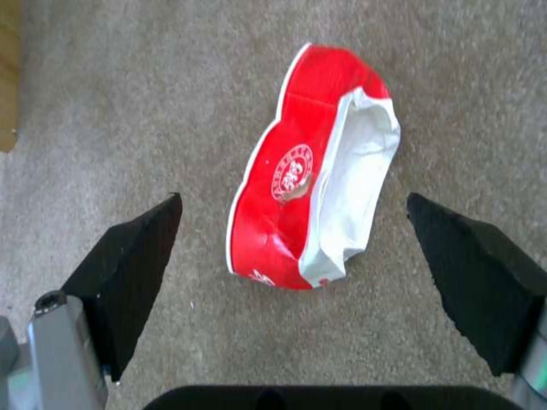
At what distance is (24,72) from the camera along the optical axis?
1.646 ft

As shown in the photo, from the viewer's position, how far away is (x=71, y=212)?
1.224ft

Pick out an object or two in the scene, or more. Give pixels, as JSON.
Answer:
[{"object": "crushed red cup", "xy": [311, 171]}]

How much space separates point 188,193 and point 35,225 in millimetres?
281

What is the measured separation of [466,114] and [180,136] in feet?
0.90

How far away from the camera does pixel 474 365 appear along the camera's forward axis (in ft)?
0.59

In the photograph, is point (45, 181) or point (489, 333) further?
point (45, 181)

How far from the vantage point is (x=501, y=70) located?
0.20 meters

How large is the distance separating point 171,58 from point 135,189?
130 millimetres

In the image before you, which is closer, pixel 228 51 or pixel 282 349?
pixel 282 349

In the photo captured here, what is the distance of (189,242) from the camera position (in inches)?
11.44

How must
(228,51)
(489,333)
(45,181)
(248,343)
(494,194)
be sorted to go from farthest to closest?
1. (45,181)
2. (228,51)
3. (248,343)
4. (494,194)
5. (489,333)

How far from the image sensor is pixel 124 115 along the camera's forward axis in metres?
0.36

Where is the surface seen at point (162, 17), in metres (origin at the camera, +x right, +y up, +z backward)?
(-0.148, 0.186, -0.367)

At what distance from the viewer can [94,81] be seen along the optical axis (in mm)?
404

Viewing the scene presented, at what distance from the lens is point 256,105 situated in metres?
0.28

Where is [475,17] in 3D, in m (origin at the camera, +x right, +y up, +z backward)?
(0.156, 0.108, -0.212)

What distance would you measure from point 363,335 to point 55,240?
0.41 metres
